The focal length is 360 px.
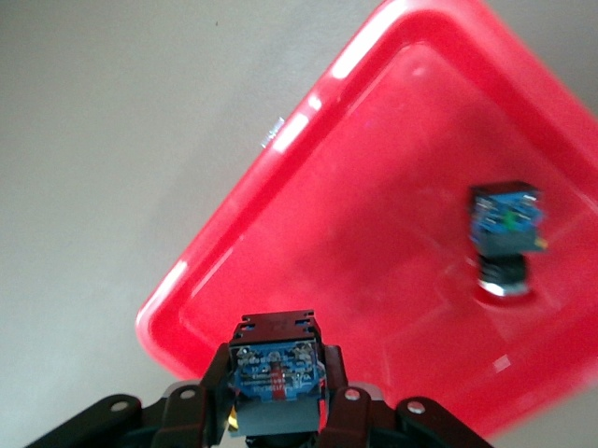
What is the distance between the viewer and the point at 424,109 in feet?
0.733

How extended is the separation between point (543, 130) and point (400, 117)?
80 millimetres

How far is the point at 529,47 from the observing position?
20.5 cm

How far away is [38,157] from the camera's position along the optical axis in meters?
0.285

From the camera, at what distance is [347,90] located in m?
0.210

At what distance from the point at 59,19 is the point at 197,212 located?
6.24 inches

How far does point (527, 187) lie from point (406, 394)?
192 millimetres

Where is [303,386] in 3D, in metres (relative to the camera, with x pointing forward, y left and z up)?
(0.127, 0.000, -0.056)

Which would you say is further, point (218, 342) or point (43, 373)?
point (43, 373)

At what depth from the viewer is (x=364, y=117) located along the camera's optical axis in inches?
9.09

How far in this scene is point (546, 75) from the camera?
0.603 ft

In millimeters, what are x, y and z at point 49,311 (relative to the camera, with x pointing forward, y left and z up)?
(342, 241, -79)

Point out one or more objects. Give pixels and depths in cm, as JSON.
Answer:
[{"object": "loose red button", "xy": [505, 238], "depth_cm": 21.3}, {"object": "red-bodied button", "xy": [277, 360], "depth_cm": 12.8}]

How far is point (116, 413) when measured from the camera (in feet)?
0.341

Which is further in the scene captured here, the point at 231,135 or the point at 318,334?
the point at 231,135

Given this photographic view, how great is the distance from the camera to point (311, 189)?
254mm

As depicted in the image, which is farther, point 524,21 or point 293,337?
point 524,21

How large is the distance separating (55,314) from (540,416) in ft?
1.431
